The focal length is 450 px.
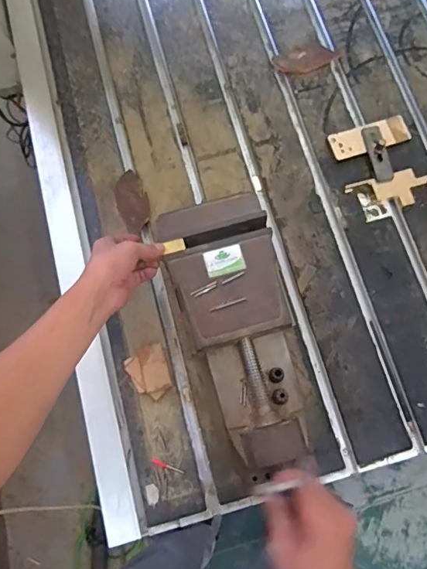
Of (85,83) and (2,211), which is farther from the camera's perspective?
(2,211)

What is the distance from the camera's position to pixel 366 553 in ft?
3.976

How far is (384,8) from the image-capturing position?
2.744ft

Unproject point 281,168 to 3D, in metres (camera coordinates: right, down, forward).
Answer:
(0.115, -0.192, 0.748)

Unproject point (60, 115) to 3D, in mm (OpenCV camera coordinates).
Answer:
(-261, -290, 806)

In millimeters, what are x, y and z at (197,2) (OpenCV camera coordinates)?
(-27, -527, 870)

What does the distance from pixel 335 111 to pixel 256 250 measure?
1.139ft

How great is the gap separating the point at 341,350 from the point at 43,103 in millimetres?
657

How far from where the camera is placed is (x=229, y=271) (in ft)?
1.932

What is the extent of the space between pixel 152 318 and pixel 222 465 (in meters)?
0.241

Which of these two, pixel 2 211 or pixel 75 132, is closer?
pixel 75 132

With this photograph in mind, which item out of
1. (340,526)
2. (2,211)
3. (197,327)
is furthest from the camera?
(2,211)

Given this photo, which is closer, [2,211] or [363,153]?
[363,153]

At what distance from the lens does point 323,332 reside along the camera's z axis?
662 millimetres

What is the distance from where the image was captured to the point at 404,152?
29.20 inches

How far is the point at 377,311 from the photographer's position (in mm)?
672

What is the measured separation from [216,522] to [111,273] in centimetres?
97.1

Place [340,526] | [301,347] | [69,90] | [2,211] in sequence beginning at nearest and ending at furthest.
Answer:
[340,526] → [301,347] → [69,90] → [2,211]

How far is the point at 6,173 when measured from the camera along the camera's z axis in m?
1.674

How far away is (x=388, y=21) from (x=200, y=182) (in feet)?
1.555

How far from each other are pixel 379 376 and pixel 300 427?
16.1 centimetres

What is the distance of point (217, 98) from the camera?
79.8cm

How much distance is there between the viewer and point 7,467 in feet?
1.262
